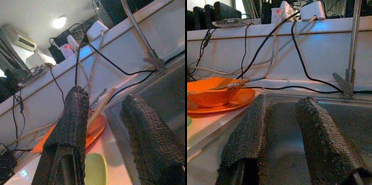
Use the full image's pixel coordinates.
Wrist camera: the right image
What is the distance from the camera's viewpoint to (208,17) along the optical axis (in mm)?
660

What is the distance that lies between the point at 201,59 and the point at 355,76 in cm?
62.1

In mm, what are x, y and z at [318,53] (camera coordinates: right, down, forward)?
(127, -128, 511)

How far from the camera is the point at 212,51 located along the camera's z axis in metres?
0.64

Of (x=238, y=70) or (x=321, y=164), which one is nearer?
(x=321, y=164)

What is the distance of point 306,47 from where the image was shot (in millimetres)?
517

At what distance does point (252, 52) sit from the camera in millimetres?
576

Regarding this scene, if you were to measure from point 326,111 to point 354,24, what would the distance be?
0.43 meters

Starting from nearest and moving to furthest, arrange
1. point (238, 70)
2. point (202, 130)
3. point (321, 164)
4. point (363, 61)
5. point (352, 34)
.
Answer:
point (321, 164) → point (202, 130) → point (352, 34) → point (363, 61) → point (238, 70)

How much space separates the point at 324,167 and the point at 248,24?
578 millimetres

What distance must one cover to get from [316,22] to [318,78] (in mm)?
178

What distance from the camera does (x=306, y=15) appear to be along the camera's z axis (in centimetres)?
46.9

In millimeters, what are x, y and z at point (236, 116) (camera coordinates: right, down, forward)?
(-104, 58, 370)

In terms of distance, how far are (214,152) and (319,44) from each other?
430 millimetres

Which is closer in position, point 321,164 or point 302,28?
point 321,164

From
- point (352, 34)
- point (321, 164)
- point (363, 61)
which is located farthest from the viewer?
point (363, 61)

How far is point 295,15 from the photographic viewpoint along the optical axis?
51.7 cm

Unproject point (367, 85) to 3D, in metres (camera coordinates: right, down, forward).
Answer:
(0.280, -0.021, 0.500)

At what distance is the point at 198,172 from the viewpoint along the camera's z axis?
19.9 cm

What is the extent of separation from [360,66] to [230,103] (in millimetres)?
418

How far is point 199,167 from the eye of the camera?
207 millimetres

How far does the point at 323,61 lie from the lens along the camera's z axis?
51.4 cm

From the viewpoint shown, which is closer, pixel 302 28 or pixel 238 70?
pixel 302 28
